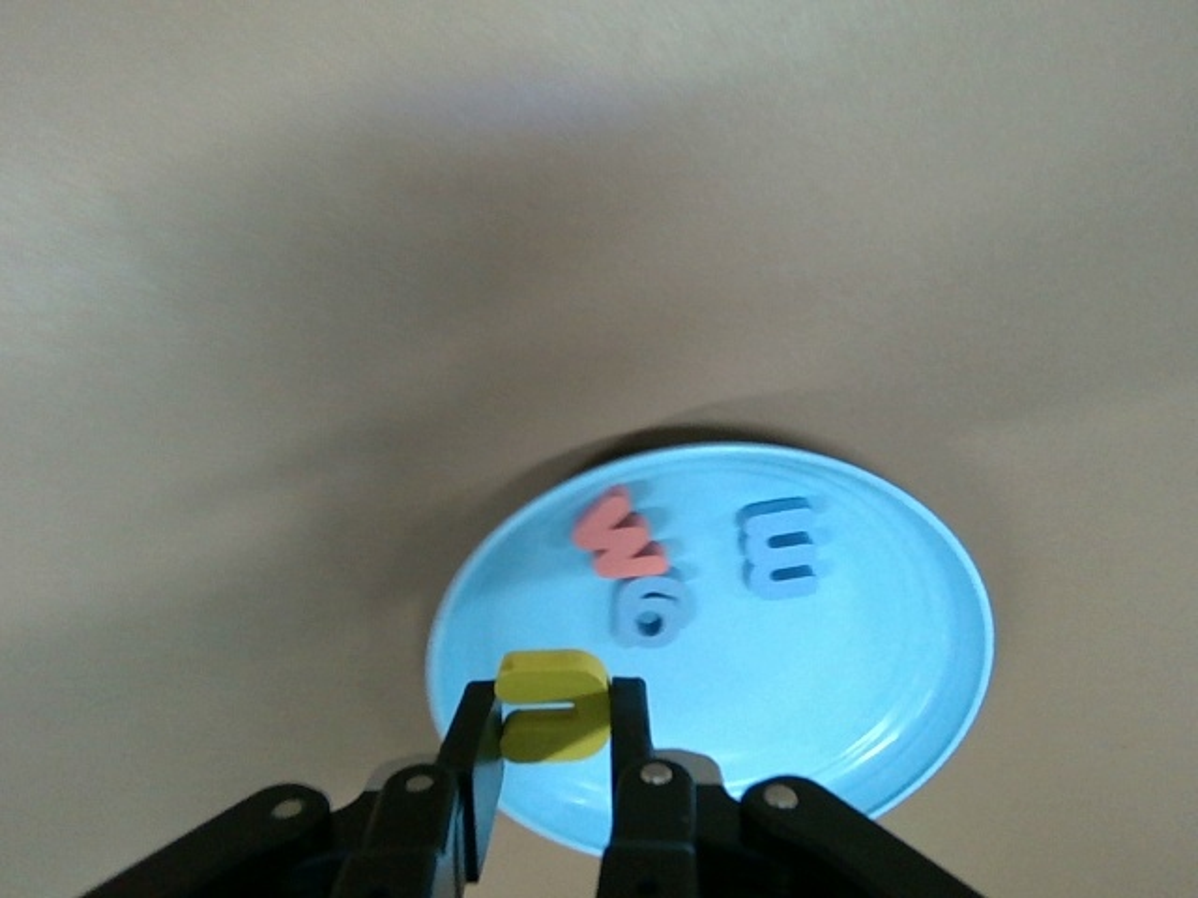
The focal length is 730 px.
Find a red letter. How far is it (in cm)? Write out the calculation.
Pixel: (620, 537)
Opposite edges: (592, 559), (646, 525)
Size in pixels = √((646 − 592)² + (559 − 525)²) = 64 px
Actual size ≈ 2.2 cm
Depth = focal length × actual size / size in pixels = 730 × 2.2 / 64 = 25.1 cm
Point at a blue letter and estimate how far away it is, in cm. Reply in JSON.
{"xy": [648, 610], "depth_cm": 26.5}
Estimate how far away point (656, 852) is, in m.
0.092
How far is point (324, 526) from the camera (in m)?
0.252
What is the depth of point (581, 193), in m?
0.202
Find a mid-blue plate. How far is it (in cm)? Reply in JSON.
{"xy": [878, 618], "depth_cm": 26.5}
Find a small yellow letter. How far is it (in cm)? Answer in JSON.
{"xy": [584, 711], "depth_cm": 14.4}
